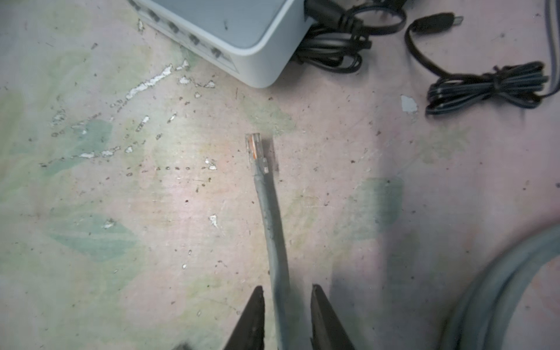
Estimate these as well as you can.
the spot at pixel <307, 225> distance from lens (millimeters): 121
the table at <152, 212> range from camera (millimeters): 120
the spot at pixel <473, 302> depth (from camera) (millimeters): 121
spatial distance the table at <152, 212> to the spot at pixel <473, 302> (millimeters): 204
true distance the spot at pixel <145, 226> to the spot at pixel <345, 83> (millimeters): 148
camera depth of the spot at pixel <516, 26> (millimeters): 126
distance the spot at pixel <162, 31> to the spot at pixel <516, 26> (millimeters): 220
